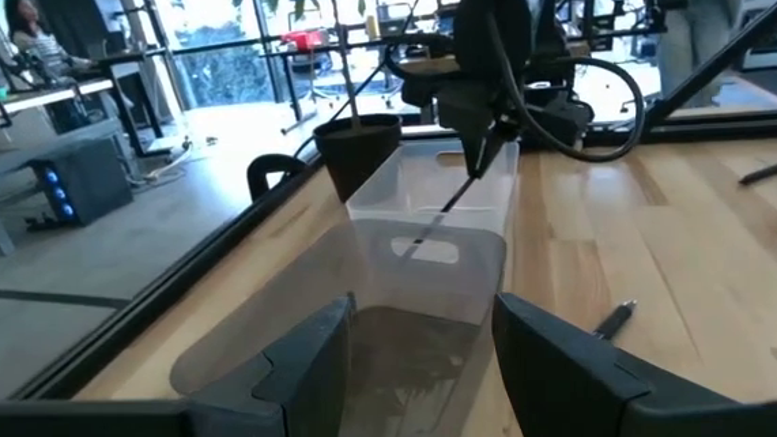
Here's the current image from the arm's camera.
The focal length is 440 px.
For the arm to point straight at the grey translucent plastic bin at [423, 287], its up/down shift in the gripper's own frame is 4 inches down.
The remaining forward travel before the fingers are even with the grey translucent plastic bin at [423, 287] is 9 inches.
